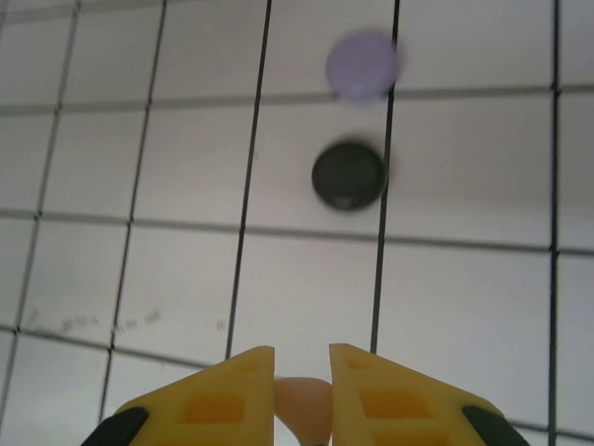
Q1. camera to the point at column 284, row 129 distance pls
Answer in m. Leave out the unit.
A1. 0.288

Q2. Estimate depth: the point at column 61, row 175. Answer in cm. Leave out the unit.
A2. 34.2

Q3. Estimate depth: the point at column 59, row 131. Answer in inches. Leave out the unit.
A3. 13.8

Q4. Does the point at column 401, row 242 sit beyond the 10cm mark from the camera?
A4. Yes

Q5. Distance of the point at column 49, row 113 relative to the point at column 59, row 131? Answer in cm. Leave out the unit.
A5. 2.4

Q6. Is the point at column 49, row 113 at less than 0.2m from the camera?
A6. No

